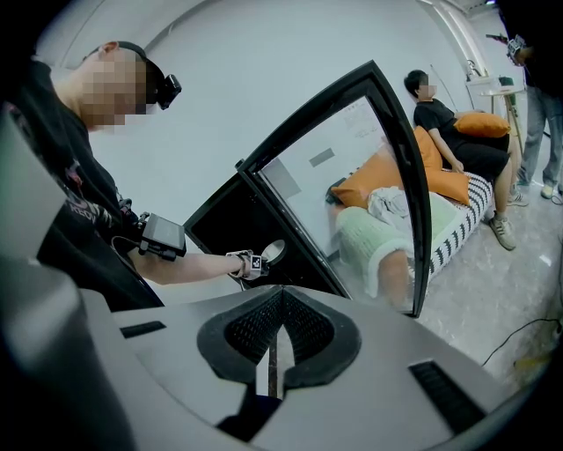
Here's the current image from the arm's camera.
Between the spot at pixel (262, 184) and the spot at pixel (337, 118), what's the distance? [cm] 23.3 centimetres
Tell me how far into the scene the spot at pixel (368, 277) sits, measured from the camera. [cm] 47.0 centimetres
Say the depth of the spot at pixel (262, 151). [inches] 10.8 inches
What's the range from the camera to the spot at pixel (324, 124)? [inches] 8.6 inches
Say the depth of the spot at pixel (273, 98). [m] 0.719 metres
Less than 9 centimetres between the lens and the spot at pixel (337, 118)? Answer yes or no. No
